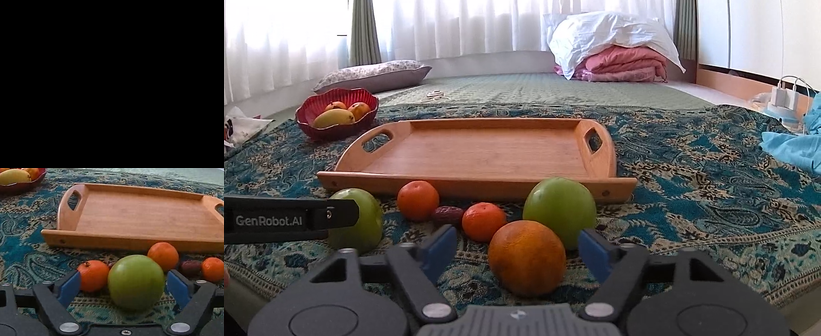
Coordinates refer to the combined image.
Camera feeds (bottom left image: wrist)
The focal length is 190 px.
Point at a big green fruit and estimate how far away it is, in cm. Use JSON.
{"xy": [136, 282], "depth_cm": 16.6}
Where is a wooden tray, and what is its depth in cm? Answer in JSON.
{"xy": [223, 244], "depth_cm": 27.4}
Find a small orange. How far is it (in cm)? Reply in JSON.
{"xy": [93, 275], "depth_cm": 18.7}
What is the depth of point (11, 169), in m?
0.434
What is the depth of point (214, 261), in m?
0.227
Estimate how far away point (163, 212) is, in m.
0.396
